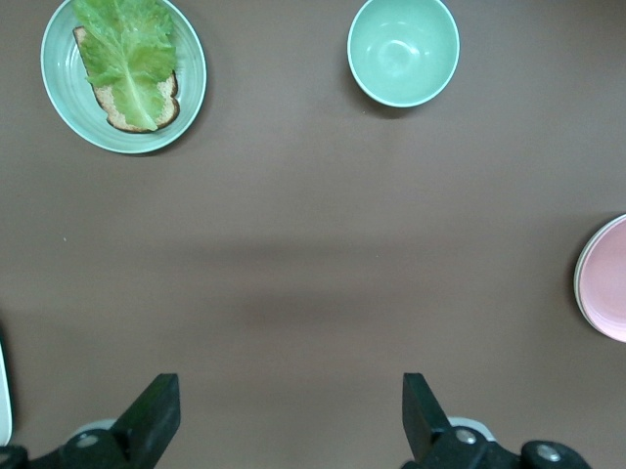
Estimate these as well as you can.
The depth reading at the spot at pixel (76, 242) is 52 centimetres.
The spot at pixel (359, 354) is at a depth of 57 centimetres.
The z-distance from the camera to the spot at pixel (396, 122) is 51 centimetres.
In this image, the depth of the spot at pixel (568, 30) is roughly 50 centimetres.
